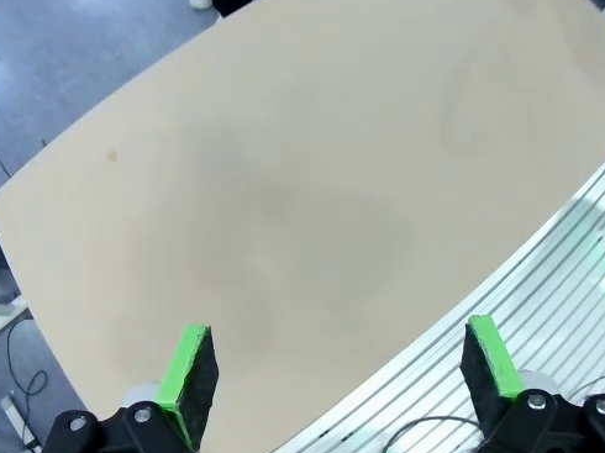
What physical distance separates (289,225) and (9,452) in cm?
166.2

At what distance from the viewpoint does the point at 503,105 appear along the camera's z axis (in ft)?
2.21

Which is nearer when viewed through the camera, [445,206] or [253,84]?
[445,206]

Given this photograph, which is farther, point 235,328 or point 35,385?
point 35,385

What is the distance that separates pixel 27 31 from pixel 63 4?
220mm

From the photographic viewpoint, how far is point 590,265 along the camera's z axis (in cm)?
75.6

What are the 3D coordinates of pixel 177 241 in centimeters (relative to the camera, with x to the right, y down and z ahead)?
(-18.4, 2.2, 64.0)

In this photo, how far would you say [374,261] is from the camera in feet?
2.07

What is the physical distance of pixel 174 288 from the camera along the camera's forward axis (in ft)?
2.06

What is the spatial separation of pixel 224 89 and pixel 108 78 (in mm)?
1261

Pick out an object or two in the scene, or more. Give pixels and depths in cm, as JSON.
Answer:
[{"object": "bare tan table", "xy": [315, 177], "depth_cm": 65.5}]

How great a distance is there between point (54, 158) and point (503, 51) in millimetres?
794

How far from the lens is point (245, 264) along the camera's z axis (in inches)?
24.89

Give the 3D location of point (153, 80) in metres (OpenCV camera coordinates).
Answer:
(-0.251, -0.239, 0.693)

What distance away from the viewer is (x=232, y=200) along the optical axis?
650 millimetres

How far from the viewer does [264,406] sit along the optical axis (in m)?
0.59

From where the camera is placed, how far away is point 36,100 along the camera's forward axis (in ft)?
5.47
